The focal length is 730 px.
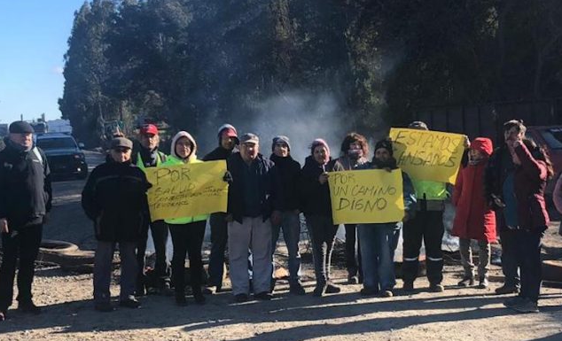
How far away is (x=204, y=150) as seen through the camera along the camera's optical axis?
39.1 m

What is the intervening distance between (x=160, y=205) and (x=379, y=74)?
68.6 ft

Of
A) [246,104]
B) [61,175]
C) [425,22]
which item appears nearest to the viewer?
[425,22]

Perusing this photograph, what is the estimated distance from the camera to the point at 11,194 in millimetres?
6993

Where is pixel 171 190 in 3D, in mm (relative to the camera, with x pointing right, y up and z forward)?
(-1162, -216, 7656)

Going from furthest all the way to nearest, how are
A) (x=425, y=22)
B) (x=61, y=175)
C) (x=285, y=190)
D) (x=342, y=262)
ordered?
(x=61, y=175) → (x=425, y=22) → (x=342, y=262) → (x=285, y=190)

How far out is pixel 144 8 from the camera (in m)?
49.6

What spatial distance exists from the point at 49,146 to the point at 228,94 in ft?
32.8

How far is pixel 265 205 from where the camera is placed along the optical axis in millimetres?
7776

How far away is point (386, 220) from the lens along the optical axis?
7852mm

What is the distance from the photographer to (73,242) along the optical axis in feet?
44.7

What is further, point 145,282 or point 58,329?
point 145,282

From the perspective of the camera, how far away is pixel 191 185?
7.66 meters

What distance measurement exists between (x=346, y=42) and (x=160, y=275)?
20911mm

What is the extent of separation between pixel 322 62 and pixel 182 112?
15.6 meters

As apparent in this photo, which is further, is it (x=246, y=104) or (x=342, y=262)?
(x=246, y=104)

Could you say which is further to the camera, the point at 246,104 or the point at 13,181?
the point at 246,104

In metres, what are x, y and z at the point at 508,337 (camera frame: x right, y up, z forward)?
(1.96, -1.44, 6.37)

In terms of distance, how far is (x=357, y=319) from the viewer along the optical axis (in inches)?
275

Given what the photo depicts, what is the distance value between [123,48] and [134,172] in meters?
42.4

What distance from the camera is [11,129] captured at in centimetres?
710

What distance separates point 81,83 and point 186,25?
35277mm

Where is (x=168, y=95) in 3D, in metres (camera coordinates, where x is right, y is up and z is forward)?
(-7.03, 4.72, 45.22)
